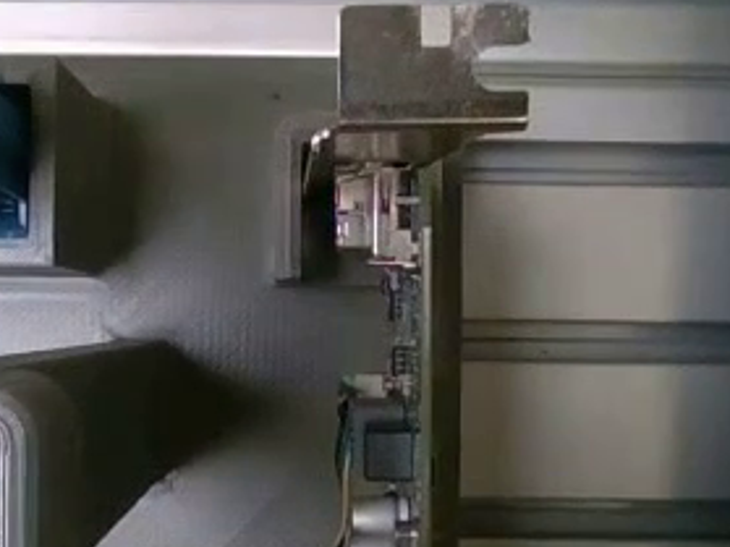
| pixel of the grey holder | (163, 545) |
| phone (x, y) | not in view |
